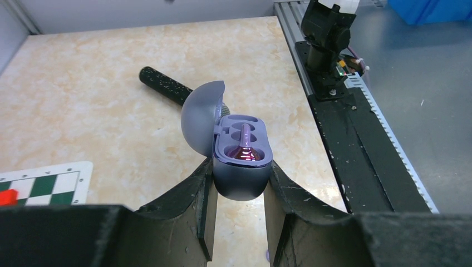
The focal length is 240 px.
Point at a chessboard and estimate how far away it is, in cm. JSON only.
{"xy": [53, 184], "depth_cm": 40.1}
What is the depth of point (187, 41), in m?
0.633
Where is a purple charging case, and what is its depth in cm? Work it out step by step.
Pixel: (210, 130)
Opposite edges: (197, 88), (262, 191)
Size in pixels = √((262 − 197)² + (191 − 88)²) = 122 px
True size ≈ 6.3 cm
Distance from the camera = focal length × true size ÷ size in pixels = 240 × 6.3 ÷ 122 = 12.4 cm
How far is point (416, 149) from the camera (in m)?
0.420
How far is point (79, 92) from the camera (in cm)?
53.2
